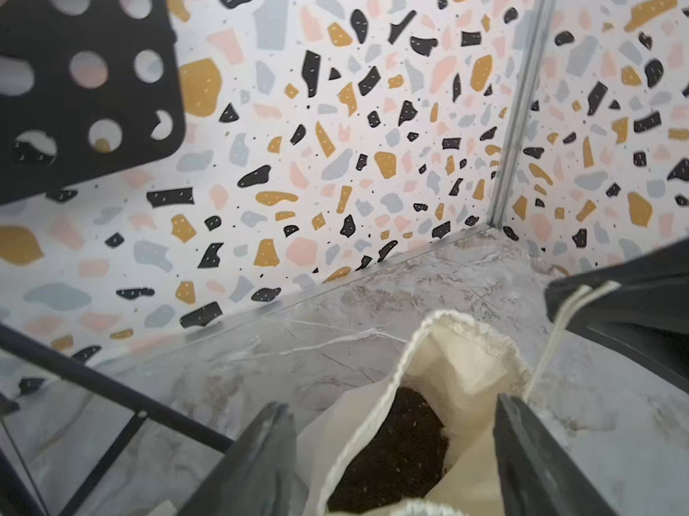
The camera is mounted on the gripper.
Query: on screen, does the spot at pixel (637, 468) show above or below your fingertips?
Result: In the image, the spot at pixel (637, 468) is below the fingertips.
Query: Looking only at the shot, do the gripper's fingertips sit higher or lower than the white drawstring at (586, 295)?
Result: In the shot, the gripper's fingertips appear lower than the white drawstring at (586, 295).
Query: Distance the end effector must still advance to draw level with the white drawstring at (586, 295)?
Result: Approximately 5.9 cm.
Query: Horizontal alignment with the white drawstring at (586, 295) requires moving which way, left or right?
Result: I'm going with right.
